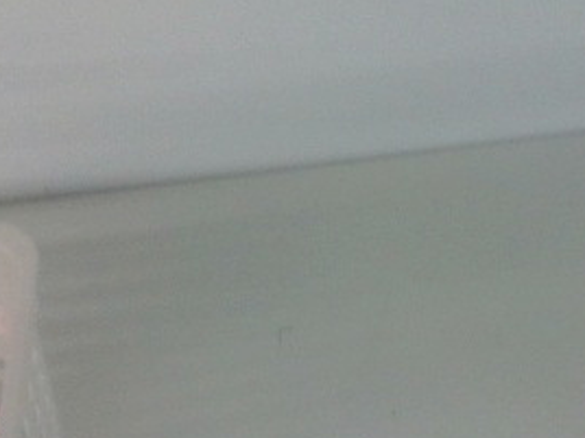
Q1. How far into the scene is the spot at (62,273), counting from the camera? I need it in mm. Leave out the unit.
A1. 581

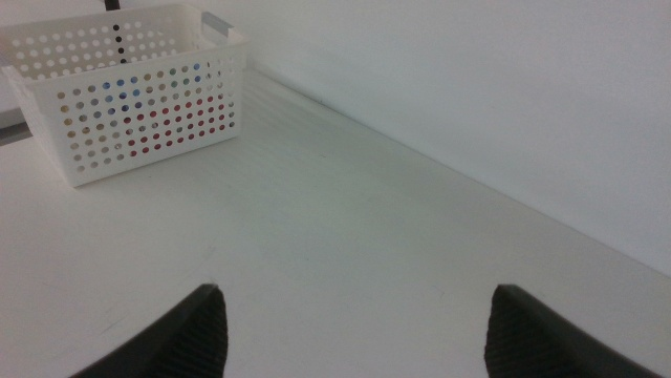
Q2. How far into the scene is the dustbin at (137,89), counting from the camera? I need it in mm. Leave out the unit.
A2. 547

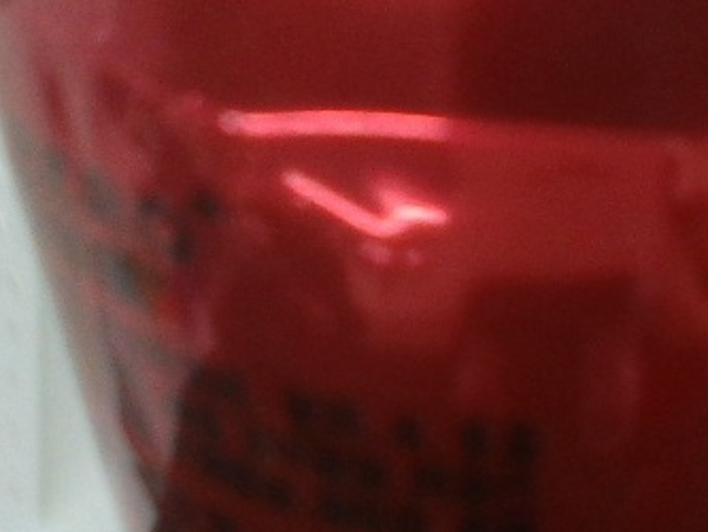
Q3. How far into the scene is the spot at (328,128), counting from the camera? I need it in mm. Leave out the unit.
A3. 303

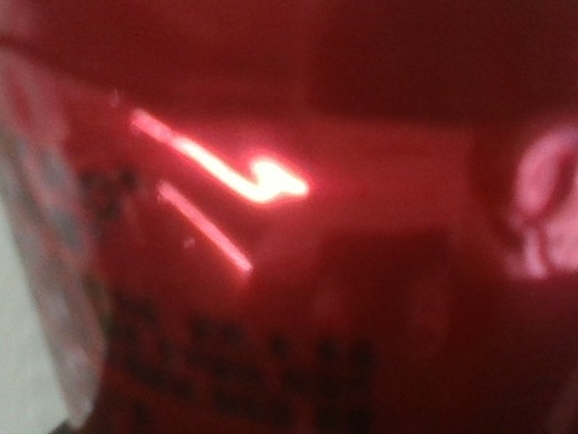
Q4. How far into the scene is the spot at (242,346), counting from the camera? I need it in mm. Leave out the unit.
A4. 84

